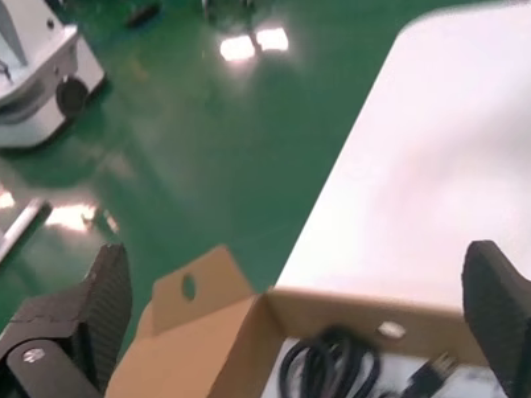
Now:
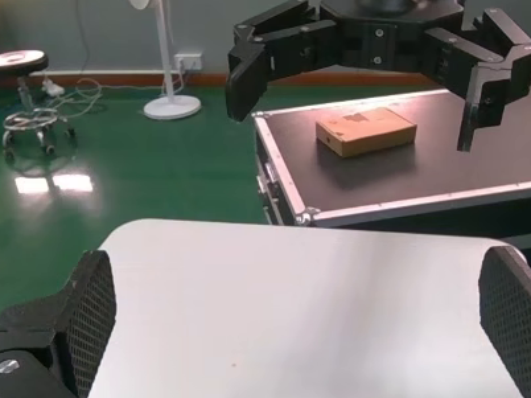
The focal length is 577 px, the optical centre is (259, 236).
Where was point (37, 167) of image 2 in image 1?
[239, 23]
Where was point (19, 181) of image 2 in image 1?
[222, 44]
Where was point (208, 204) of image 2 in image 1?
hidden
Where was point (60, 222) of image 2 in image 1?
[268, 81]
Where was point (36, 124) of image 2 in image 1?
out of view
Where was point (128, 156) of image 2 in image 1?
out of view
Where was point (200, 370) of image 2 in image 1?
out of view
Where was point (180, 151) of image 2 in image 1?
out of view
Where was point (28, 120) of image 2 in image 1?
out of view
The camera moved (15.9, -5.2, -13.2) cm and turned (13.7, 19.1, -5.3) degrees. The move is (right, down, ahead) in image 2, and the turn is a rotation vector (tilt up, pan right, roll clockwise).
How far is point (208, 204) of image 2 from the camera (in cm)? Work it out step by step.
Same point in image 1: hidden, so can't triangulate
Depth ≈ 278.9 cm
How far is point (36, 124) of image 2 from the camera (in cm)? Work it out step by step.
Same point in image 1: out of view, so can't triangulate
Depth ≈ 316.6 cm
